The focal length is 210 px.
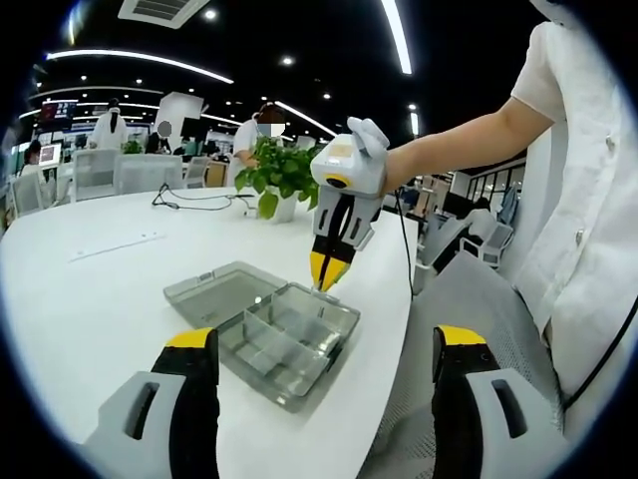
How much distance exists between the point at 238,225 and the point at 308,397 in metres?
0.56

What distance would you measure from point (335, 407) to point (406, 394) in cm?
9.3

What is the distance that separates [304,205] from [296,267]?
0.77 metres

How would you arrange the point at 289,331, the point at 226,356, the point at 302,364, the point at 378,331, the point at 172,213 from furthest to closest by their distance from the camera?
the point at 172,213, the point at 378,331, the point at 289,331, the point at 302,364, the point at 226,356

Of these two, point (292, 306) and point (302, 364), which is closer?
point (302, 364)

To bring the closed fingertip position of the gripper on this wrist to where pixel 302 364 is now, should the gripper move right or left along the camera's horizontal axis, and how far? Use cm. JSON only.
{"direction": "left", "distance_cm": 2.6}

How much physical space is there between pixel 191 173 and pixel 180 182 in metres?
1.76

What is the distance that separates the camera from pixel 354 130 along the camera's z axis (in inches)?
7.63

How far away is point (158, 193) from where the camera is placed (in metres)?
0.79

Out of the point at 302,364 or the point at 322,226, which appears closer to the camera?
the point at 302,364

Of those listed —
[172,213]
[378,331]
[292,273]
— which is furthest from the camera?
[172,213]

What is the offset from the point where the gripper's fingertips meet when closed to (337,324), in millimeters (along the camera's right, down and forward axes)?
(17, 66, 168)

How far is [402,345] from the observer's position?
0.28 m

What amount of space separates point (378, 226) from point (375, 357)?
0.90 m

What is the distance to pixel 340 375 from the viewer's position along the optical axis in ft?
0.70

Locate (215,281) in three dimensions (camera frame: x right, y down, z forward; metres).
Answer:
(-0.169, 0.069, 0.295)

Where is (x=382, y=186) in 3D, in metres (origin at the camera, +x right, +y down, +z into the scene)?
(0.069, -0.061, 0.234)

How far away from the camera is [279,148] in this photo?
693mm

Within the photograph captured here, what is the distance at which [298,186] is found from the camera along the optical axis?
705mm

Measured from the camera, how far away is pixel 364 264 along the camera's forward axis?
55.7 cm

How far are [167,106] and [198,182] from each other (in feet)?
11.04

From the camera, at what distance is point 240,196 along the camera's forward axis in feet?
3.42

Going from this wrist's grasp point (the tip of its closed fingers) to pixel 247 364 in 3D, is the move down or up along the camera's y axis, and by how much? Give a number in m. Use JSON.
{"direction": "down", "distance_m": 0.057}

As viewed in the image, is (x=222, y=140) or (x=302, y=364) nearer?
(x=302, y=364)

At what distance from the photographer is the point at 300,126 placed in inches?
206.30

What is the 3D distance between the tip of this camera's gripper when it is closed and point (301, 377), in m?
0.13

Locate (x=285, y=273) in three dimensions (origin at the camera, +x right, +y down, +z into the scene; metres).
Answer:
(-0.077, 0.073, 0.422)
